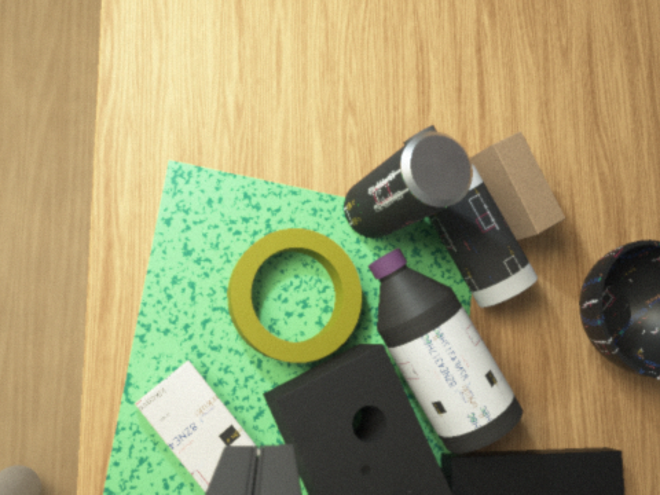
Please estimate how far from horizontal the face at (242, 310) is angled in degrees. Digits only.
1
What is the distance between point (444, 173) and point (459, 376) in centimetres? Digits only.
15.7
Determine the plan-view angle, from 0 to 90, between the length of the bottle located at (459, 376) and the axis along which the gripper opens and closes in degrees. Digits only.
60
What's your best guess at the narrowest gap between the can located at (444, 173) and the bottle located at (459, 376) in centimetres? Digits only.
1.4
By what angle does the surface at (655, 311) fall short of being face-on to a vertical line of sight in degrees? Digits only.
47
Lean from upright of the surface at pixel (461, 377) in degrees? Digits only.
75
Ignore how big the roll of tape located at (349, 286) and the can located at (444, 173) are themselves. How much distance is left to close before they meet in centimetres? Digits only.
2.6
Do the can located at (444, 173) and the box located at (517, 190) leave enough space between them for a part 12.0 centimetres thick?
no
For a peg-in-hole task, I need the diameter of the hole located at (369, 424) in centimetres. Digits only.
2.7
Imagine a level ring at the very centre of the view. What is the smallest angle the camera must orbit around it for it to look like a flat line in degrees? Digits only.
71
